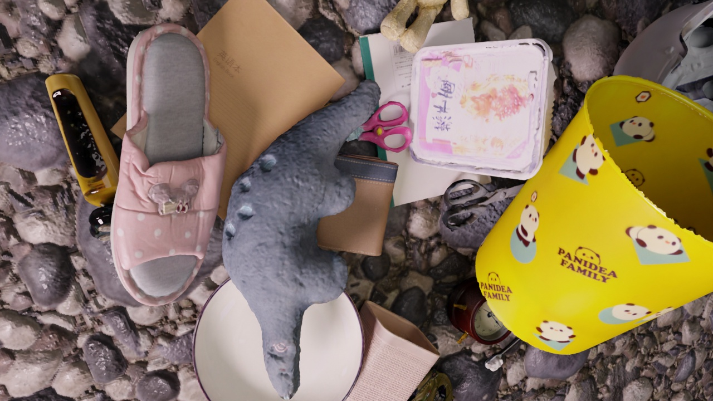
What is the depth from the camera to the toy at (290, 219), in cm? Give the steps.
Edge pixels: (340, 98), (288, 398)
Physical size across the view: about 32.5 cm
Size in pixels = sqrt((340 - 288)^2 + (398 - 98)^2) = 304 px
Focal length: about 510 px
Depth = focal length * physical size / size in pixels = 510 * 32.5 / 304 = 54.5 cm
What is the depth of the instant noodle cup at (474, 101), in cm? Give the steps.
Edge pixels: (409, 109), (550, 109)
Physical size across the view: about 15.5 cm
Size in pixels = 550 - 409 = 141 px
Depth = focal length * physical size / size in pixels = 510 * 15.5 / 141 = 56.1 cm
